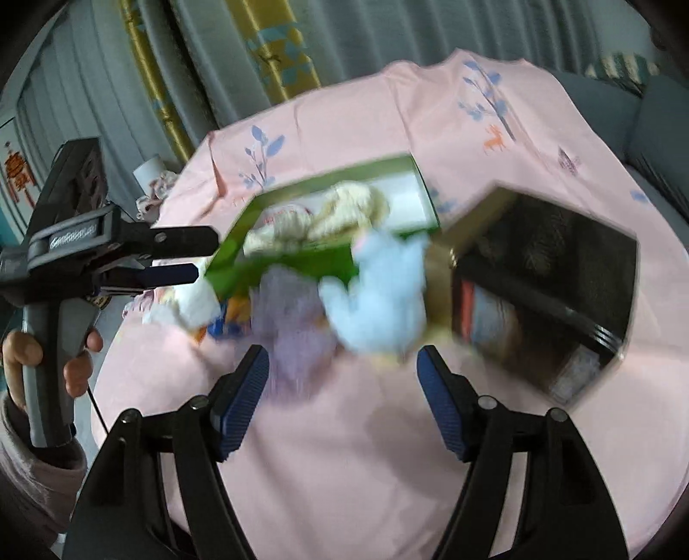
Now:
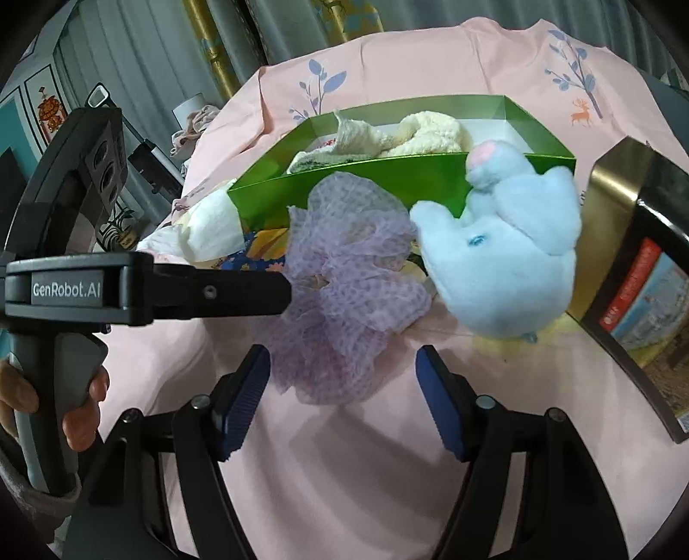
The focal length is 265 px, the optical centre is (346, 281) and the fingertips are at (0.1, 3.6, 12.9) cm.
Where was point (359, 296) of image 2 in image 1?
[299, 341]
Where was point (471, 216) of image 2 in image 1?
[359, 283]
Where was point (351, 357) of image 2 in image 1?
[296, 379]
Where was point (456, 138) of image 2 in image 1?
[367, 207]
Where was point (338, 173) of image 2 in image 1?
[276, 264]
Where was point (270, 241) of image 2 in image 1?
[239, 308]
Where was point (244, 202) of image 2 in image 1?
[216, 282]
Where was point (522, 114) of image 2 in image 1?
[419, 174]
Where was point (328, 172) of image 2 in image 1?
[270, 262]
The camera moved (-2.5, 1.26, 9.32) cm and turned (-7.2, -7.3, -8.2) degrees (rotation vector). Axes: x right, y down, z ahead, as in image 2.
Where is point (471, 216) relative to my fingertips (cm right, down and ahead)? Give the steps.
Match in image 1: (359, 283)
Lens distortion: too large to triangulate
Depth by eye ≈ 12.9 cm
Right of the camera ≈ 6.8 cm
Down from the camera ≈ -3.5 cm
Offset = (right, down, depth) − fingertips = (6.8, -3.5, 12.9) − (0.1, 3.6, 12.9) = (6.7, -7.1, 0.0) cm
Would closing now pinch that exact spot? no
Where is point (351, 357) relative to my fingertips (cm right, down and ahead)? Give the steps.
Match in image 1: (296, 379)
Lens distortion: too large to triangulate
Depth by eye ≈ 11.7 cm
Right of the camera = (x − centre x) × depth / focal length = (351 − 346) × 11.7 / 265 = 0.2 cm
Down from the camera = (y − centre y) × depth / focal length = (357 − 281) × 11.7 / 265 = 3.4 cm
Offset = (right, down, depth) − fingertips = (0.2, 3.4, 11.7) − (0.1, 3.6, 12.9) = (0.1, -0.2, -1.2) cm
Would closing now pinch that exact spot? yes
